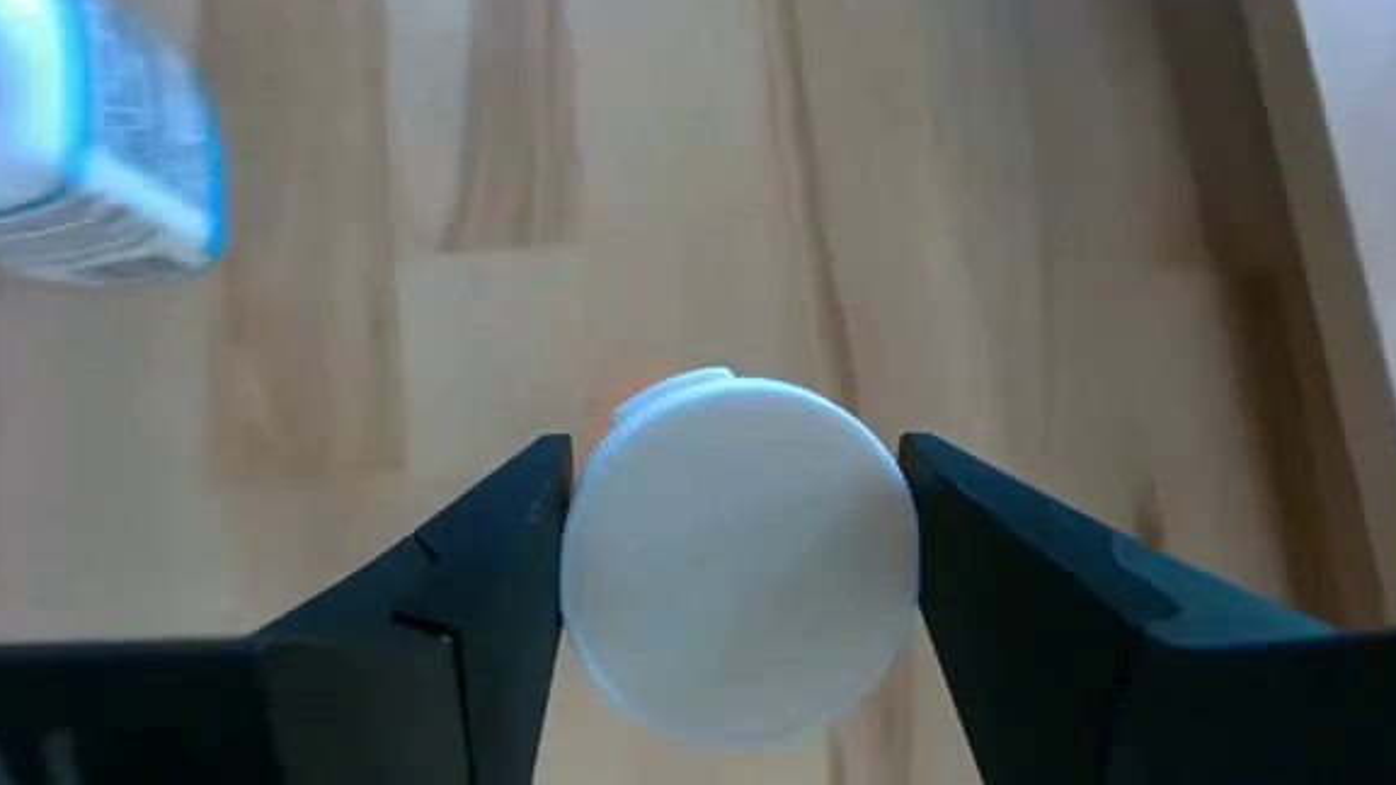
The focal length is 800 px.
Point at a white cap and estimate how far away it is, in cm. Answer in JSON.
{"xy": [742, 519], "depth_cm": 9.0}
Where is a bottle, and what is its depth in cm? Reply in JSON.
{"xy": [64, 119], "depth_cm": 12.7}
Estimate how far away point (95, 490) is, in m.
0.158
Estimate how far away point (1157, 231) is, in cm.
18.9
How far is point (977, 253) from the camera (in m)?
0.184
